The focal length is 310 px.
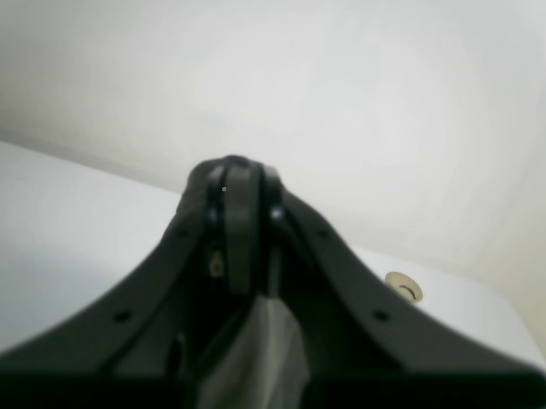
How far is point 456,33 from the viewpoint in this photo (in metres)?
0.507

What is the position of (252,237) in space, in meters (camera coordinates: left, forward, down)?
(0.007, 0.095, 0.010)

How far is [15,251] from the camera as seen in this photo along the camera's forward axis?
40.0 centimetres

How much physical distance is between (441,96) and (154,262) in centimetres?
60.4

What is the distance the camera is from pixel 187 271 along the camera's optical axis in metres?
0.074

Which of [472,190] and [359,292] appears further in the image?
[472,190]

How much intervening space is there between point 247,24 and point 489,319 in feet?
2.239

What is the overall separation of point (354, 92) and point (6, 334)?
59.9 cm

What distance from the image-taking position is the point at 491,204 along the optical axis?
0.628 metres

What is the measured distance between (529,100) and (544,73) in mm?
42

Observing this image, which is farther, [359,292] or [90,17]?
[90,17]

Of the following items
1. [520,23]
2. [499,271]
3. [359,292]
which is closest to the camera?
[359,292]

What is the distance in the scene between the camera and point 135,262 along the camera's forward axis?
1.471ft

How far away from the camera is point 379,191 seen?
0.636 meters

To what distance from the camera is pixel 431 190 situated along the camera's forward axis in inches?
24.62

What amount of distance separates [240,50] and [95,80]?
28.9 cm

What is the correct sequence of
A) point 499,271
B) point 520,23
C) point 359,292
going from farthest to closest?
point 499,271 → point 520,23 → point 359,292

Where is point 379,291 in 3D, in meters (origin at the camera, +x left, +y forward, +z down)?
(-0.022, 0.066, 0.018)

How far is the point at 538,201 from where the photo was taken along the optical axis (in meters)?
0.616

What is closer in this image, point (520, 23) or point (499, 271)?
point (520, 23)

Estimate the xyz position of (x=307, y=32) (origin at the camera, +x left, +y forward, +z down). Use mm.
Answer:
(-56, 521, -287)

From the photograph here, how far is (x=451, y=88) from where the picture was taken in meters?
0.543

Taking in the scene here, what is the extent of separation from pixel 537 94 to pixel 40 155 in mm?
891
